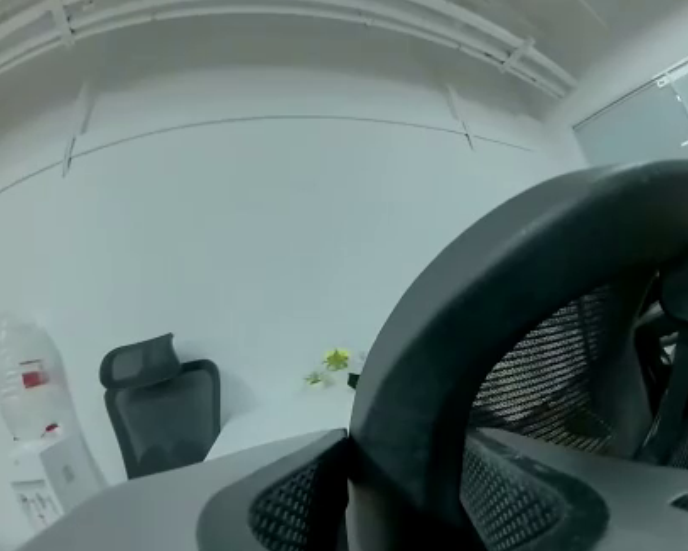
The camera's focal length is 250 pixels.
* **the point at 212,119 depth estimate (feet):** 4.7
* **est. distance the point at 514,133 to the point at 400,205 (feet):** 6.1
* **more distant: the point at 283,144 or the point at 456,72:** point at 456,72
